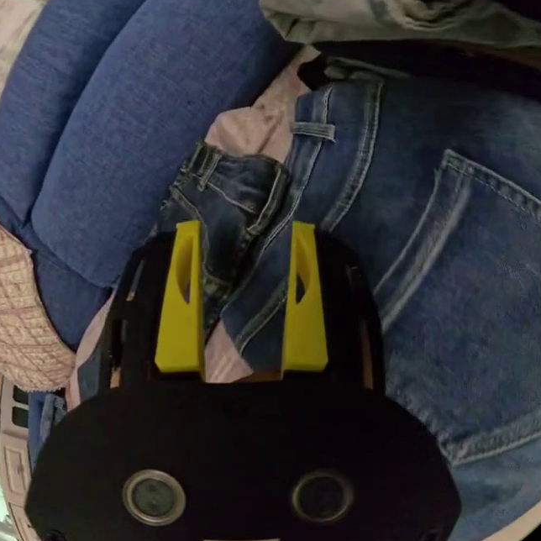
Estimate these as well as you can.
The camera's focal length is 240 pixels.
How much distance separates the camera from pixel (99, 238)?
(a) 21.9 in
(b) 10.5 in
a
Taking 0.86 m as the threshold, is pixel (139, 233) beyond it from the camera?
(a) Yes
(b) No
b
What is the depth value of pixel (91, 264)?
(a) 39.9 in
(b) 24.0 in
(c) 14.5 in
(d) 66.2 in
b
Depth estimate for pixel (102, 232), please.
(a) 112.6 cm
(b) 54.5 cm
b
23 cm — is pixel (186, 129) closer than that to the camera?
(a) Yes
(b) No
b
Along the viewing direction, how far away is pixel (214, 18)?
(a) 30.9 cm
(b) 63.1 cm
a
